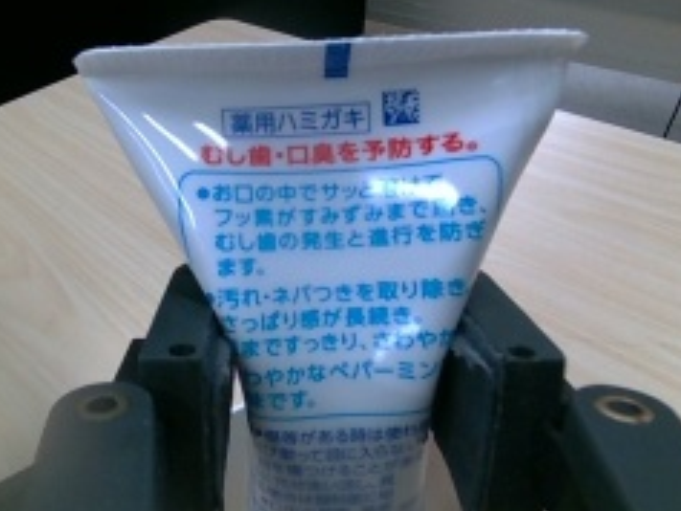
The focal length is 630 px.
* **farther one between the surface at (593, 144) and the surface at (165, 348):** surface at (593, 144)
* **farther one between the surface at (122, 254) and the surface at (366, 277):** surface at (122, 254)
* **depth reading for the surface at (188, 391) (millimeters):** 72
* **range the surface at (188, 391) to the surface at (326, 411) (millimeters):** 20
* **lens-to-surface at (409, 239) distance (millimeters):** 79
* **the surface at (326, 411) z distance from camera (millimeters):** 83
